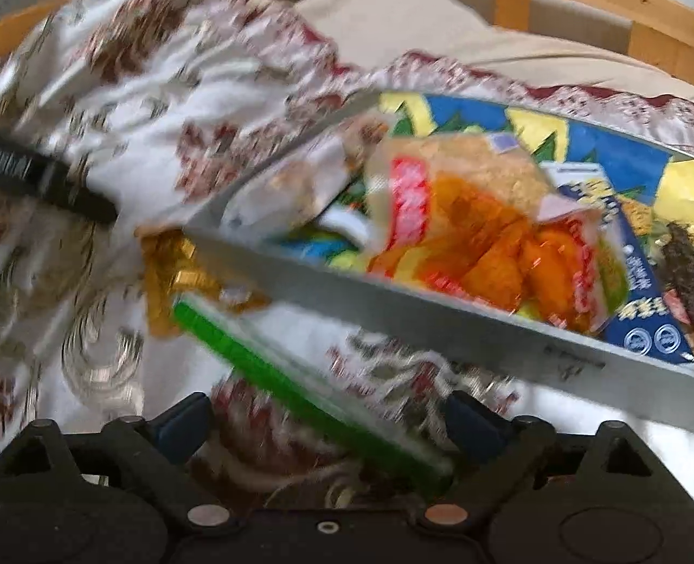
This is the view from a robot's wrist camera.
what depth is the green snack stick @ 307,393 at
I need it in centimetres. About 15 centimetres.
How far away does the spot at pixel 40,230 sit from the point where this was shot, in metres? About 0.20 metres.
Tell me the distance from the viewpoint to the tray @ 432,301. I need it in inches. About 6 inches.
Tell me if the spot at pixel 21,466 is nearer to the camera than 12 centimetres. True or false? True.
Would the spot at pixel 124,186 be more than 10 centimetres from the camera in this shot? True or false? True.
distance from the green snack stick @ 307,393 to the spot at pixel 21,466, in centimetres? About 11 centimetres.
